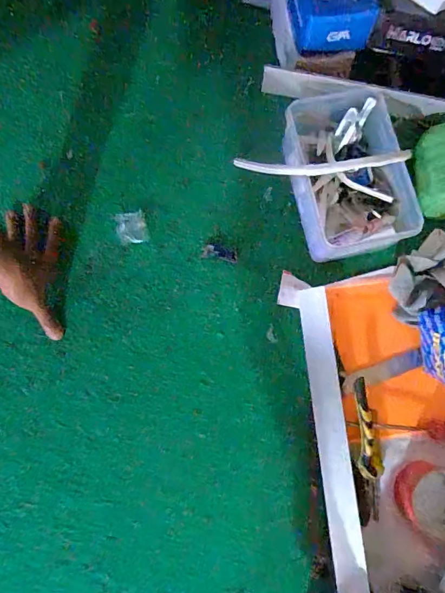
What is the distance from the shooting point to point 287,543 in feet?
1.82

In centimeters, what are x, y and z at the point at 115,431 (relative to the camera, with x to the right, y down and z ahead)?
(-15.4, 19.4, 58.1)

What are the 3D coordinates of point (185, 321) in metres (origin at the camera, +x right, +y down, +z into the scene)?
(-0.057, 0.038, 0.623)

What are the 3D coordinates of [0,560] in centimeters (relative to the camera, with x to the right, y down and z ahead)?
(-29.6, 35.2, 54.0)

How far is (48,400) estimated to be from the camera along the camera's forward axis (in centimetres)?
58.9

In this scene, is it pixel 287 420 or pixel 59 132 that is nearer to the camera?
pixel 287 420

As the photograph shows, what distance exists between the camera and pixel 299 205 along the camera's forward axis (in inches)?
24.37

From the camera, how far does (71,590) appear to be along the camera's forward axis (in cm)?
54.0

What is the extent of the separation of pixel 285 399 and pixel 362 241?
255 millimetres

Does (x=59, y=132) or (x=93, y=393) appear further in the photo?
(x=59, y=132)

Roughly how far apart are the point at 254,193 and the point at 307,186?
3.71 inches

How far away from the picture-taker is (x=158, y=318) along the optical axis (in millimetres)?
624

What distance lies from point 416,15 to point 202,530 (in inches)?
31.36

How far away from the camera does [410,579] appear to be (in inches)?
20.39

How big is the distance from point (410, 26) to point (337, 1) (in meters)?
0.11

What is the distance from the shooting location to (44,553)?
21.59 inches

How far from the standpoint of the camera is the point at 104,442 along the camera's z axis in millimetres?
578

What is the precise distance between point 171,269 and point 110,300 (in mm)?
106

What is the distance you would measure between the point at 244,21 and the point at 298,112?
268 mm

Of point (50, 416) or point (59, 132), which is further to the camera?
point (59, 132)

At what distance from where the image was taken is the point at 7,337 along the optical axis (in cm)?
59.8
